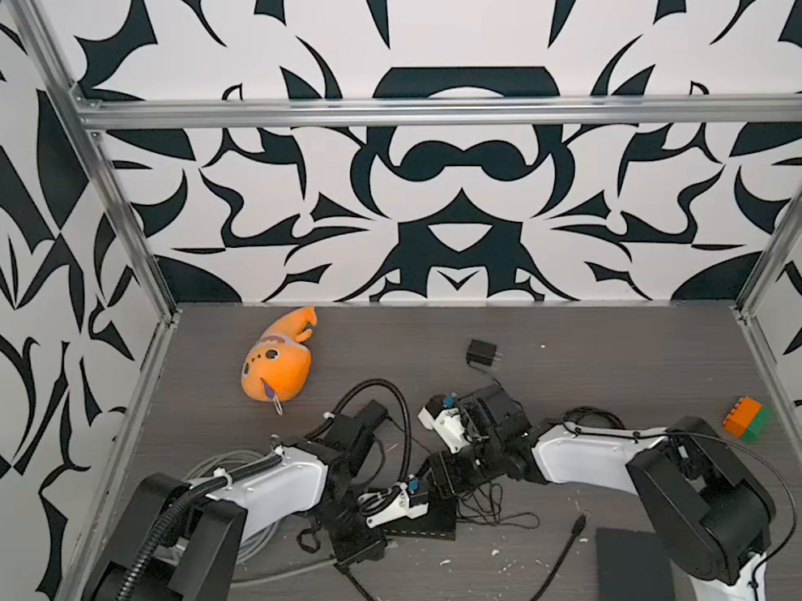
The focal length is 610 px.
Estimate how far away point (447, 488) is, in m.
0.871
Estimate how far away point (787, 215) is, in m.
1.122
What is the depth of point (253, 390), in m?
1.039
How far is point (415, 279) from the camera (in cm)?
124.6
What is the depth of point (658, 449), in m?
0.597
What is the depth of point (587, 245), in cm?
119.2
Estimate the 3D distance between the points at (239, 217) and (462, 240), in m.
0.418
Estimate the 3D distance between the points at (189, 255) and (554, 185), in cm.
70.5
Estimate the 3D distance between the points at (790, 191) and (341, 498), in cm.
95.3
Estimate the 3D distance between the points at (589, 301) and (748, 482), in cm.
76.1
